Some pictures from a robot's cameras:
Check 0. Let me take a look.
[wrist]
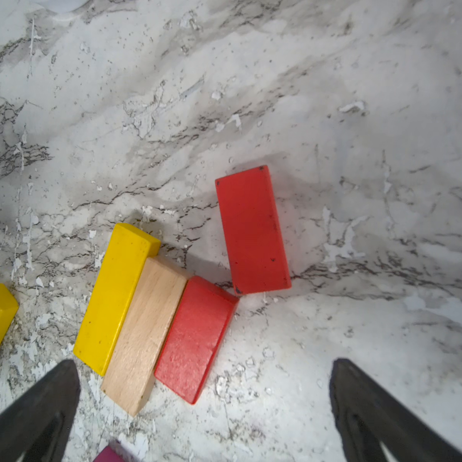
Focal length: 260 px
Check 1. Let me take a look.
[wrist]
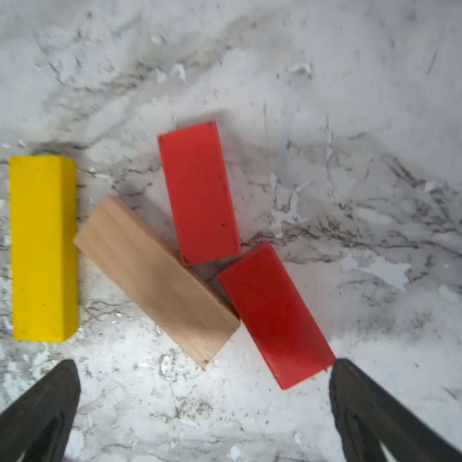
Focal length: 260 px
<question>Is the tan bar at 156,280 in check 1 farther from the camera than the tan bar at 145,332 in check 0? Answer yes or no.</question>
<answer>no</answer>
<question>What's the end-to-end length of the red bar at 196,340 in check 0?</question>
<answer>approximately 64 millimeters</answer>
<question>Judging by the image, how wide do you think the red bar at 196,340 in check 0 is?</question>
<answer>approximately 31 millimeters</answer>
